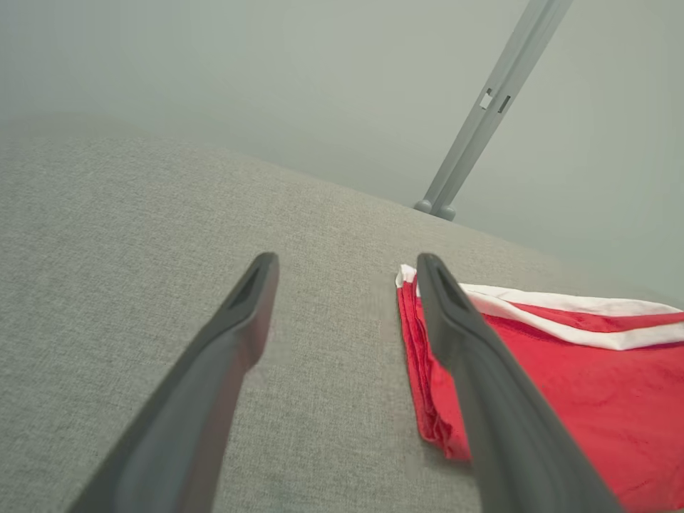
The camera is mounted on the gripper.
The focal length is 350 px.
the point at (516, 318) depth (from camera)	297 mm.
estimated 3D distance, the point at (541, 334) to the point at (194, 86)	649 mm.
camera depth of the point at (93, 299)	197 mm.
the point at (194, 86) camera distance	604 mm.
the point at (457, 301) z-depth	90 mm.
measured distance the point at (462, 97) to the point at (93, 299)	660 mm.
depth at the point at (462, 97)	638 mm.
